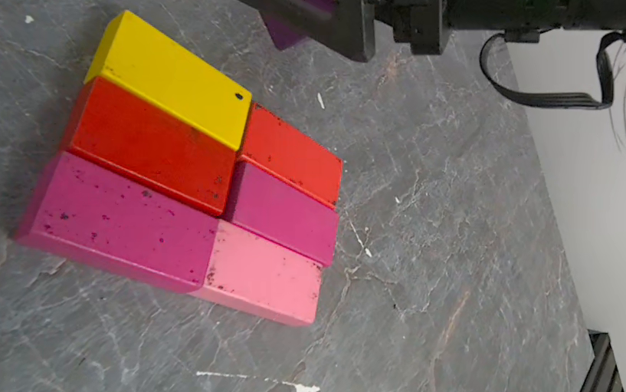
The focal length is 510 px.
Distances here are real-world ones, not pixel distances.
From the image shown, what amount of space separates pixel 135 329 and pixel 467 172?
293 mm

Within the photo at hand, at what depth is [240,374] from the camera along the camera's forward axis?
0.240m

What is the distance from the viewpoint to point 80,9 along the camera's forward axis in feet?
0.745

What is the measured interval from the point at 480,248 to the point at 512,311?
69 millimetres

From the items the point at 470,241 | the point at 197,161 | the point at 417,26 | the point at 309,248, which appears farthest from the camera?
the point at 470,241

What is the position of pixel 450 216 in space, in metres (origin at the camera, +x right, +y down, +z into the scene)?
(0.109, 0.015, 0.389)

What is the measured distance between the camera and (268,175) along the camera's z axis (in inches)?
10.01

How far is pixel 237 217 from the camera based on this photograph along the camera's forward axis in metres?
0.238

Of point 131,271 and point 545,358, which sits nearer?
point 131,271

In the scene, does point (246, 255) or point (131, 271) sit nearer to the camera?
point (131, 271)

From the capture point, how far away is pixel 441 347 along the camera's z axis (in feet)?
1.135

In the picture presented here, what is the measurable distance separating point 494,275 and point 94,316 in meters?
0.313

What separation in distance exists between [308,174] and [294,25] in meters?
0.076

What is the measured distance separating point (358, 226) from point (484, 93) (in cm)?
24.7

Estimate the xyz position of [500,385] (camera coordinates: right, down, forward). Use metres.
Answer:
(0.150, 0.142, 0.390)

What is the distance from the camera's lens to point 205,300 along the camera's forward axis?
236mm

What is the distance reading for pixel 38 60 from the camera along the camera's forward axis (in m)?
0.213

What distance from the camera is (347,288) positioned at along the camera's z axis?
0.970 ft

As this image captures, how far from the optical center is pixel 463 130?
43.4 cm

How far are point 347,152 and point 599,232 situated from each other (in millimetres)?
421

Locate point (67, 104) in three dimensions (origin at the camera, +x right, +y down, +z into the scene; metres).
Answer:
(-0.086, -0.032, 0.216)

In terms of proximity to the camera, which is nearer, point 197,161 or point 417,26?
point 417,26

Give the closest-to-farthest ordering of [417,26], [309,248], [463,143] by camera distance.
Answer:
[417,26], [309,248], [463,143]
